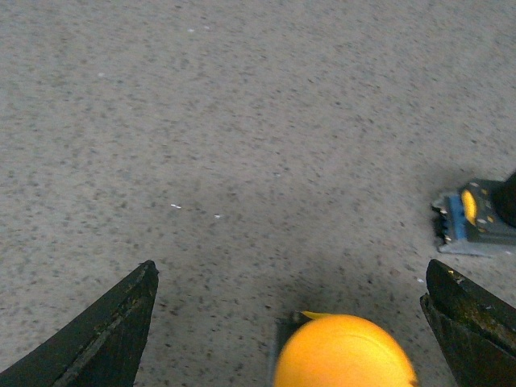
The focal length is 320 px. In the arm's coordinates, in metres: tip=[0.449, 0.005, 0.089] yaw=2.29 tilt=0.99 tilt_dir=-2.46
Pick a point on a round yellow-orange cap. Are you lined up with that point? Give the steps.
Round yellow-orange cap: at (337, 350)
Where the gripper would land if lowered vertically: (265, 299)
Error right in the image ≈ 0.012 m
Error up in the image ≈ -0.025 m
Image right, in the arm's axes = (cos(yaw), sin(yaw)) = (cos(2.29), sin(2.29)) = (-0.659, 0.752)
Image up, in the arm's axes = (-sin(yaw), cos(yaw)) = (-0.752, -0.659)
Move = error right * image right + error up * image up = 0.012 * (-0.659, 0.752) + (-0.025) * (-0.752, -0.659) = (0.011, 0.025) m
New position = tip + move = (0.449, 0.005) + (0.011, 0.025) = (0.460, 0.030) m
Distance to move = sqrt(0.011^2 + 0.025^2) = 0.027 m
Lined up (within 0.02 m)? 0.027 >= 0.02, so no
